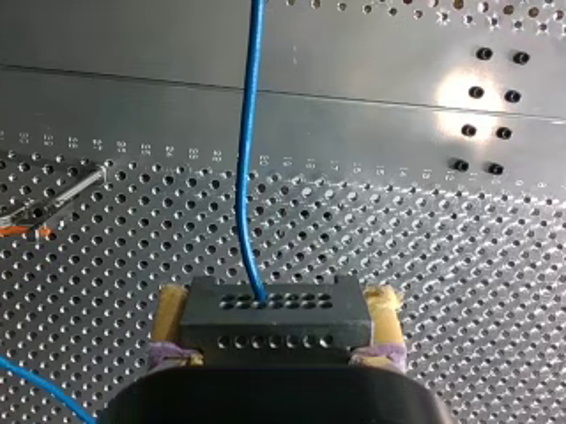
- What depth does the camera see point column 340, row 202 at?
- About 46.4 cm.
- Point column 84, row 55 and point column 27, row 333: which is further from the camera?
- Point column 27, row 333.
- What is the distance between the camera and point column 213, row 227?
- About 46.9 cm.
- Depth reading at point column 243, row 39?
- About 42.3 cm.
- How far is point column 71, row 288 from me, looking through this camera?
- About 47.7 cm.
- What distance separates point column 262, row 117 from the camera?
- About 44.1 cm.
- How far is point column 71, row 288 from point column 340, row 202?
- About 25.4 cm.
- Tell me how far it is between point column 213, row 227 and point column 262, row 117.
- About 10.6 cm.
